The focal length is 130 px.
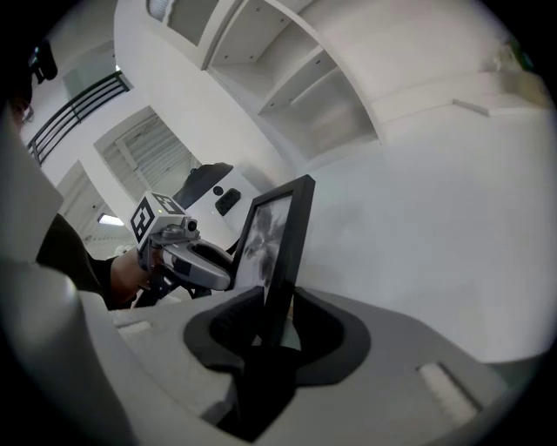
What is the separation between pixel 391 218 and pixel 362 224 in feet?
0.119

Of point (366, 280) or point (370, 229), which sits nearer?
point (366, 280)

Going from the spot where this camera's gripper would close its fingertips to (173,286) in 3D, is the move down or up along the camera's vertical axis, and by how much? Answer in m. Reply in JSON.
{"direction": "down", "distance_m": 0.044}

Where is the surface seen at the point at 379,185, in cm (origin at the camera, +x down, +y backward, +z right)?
(-5.9, -17.1, 15.7)

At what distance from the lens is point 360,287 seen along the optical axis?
0.108 metres

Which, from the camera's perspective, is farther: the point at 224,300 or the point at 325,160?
the point at 325,160

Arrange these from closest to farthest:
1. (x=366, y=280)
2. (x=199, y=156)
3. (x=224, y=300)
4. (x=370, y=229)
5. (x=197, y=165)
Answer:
(x=224, y=300) < (x=366, y=280) < (x=370, y=229) < (x=199, y=156) < (x=197, y=165)

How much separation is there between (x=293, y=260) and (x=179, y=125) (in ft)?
5.171

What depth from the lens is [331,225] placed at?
0.190 m

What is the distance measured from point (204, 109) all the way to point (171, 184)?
416.6 centimetres

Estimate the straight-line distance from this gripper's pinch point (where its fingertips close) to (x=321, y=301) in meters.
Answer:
0.046

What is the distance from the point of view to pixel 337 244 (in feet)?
0.529

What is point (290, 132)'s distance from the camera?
1.384 ft

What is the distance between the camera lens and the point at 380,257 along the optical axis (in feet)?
0.368

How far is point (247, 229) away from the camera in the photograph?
0.545 feet

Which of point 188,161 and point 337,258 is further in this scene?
point 188,161

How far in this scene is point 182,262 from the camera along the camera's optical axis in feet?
0.455

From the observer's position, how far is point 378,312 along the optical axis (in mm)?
54

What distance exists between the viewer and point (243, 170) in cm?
100.1

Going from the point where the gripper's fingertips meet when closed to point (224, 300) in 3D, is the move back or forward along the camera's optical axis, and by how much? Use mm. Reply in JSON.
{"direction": "back", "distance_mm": 31}

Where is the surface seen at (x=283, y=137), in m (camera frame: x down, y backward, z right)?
(-0.292, -0.400, 0.015)

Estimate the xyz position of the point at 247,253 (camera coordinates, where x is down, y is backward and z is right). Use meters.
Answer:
(0.037, -0.151, -0.037)

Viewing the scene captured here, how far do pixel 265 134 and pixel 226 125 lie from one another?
570 millimetres

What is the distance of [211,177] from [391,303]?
2.565 feet

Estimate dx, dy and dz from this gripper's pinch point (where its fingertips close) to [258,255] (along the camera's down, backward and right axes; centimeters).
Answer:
(-1.8, -3.2, -1.5)

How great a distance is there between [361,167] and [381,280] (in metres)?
0.232

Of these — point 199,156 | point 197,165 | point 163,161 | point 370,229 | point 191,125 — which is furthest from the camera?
point 197,165
